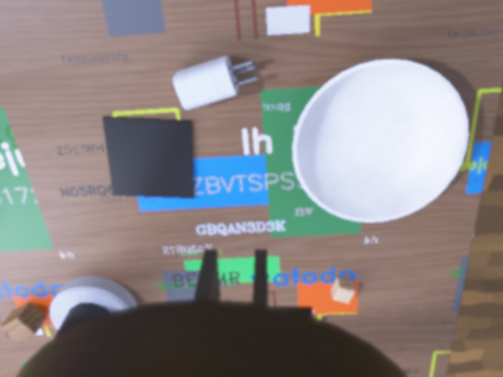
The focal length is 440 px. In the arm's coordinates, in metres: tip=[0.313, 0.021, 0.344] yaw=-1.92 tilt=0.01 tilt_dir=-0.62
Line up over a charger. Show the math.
Charger: pixel (209, 82)
Where the gripper would land: (256, 74)
Gap right in the picture ≈ -0.035 m
Gap up in the picture ≈ 0.001 m
Picture right, in the arm's axes = (cos(yaw), sin(yaw)) = (cos(-1.92), sin(-1.92)) = (-0.342, -0.940)
Picture up, in the arm's axes = (-sin(yaw), cos(yaw)) = (0.940, -0.342)
Move = gap right · picture right + gap up · picture up = -0.035 · (-0.342, -0.940) + 0.001 · (0.940, -0.342) = (0.013, 0.033) m
Goal = tip + move = (0.313, 0.021) + (0.013, 0.033) = (0.326, 0.054) m
Distance to move = √(0.013² + 0.033²) = 0.035 m
Lined up already (within 0.02 m)? 0.035 ≥ 0.02, so no
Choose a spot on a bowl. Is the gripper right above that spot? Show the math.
Bowl: pixel (380, 141)
Where the gripper would land: (256, 74)
Gap right in the picture ≈ 0.110 m
Gap up in the picture ≈ -0.059 m
Picture right, in the arm's axes = (cos(yaw), sin(yaw)) = (cos(-1.92), sin(-1.92)) = (-0.342, -0.940)
Picture up, in the arm's axes = (-sin(yaw), cos(yaw)) = (0.940, -0.342)
Move = gap right · picture right + gap up · picture up = 0.110 · (-0.342, -0.940) + (-0.059) · (0.940, -0.342) = (-0.093, -0.083) m
Goal = tip + move = (0.313, 0.021) + (-0.093, -0.083) = (0.220, -0.062) m
Distance to move = √((-0.093)² + (-0.083)²) = 0.125 m
Lined up (within 0.02 m)? 0.125 ≥ 0.02, so no
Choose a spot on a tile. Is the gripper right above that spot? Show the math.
Tile: pixel (149, 157)
Where the gripper would land: (256, 74)
Gap right in the picture ≈ -0.098 m
Gap up in the picture ≈ -0.074 m
Picture right, in the arm's axes = (cos(yaw), sin(yaw)) = (cos(-1.92), sin(-1.92)) = (-0.342, -0.940)
Picture up, in the arm's axes = (-sin(yaw), cos(yaw)) = (0.940, -0.342)
Move = gap right · picture right + gap up · picture up = -0.098 · (-0.342, -0.940) + (-0.074) · (0.940, -0.342) = (-0.036, 0.117) m
Goal = tip + move = (0.313, 0.021) + (-0.036, 0.117) = (0.277, 0.138) m
Distance to move = √((-0.036)² + 0.117²) = 0.122 m
Lined up (within 0.02 m)? 0.122 ≥ 0.02, so no
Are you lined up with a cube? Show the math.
Cube: pixel (342, 290)
Where the gripper would land: (256, 74)
Gap right in the picture ≈ 0.087 m
Gap up in the picture ≈ -0.217 m
Picture right, in the arm's axes = (cos(yaw), sin(yaw)) = (cos(-1.92), sin(-1.92)) = (-0.342, -0.940)
Picture up, in the arm's axes = (-sin(yaw), cos(yaw)) = (0.940, -0.342)
Move = gap right · picture right + gap up · picture up = 0.087 · (-0.342, -0.940) + (-0.217) · (0.940, -0.342) = (-0.234, -0.008) m
Goal = tip + move = (0.313, 0.021) + (-0.234, -0.008) = (0.079, 0.013) m
Distance to move = √((-0.234)² + (-0.008)²) = 0.234 m
Lined up (within 0.02 m)? 0.234 ≥ 0.02, so no
